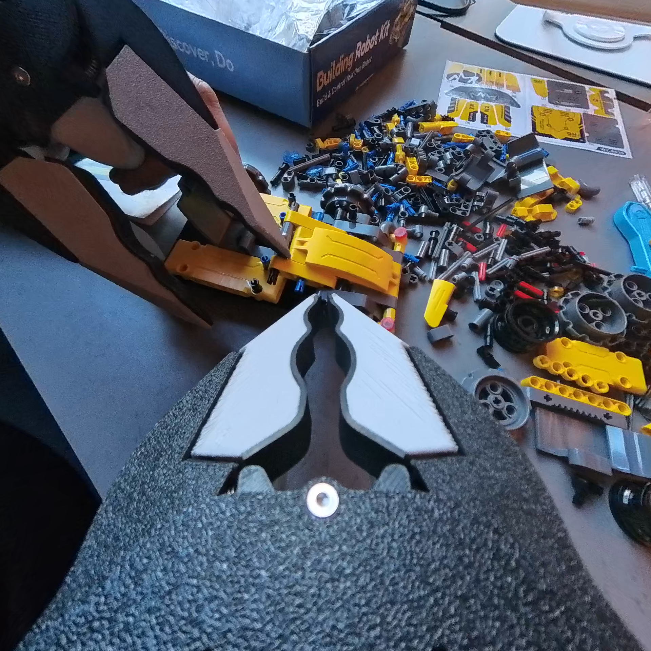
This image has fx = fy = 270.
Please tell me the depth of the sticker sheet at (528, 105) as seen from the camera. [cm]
About 29.6 cm.
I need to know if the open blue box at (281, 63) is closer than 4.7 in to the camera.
No.
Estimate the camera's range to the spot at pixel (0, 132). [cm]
About 10.8 cm.
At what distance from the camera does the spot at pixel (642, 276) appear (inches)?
About 7.3 in.
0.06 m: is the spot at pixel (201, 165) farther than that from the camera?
Yes.
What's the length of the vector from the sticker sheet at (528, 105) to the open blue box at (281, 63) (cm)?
About 26.6 cm.
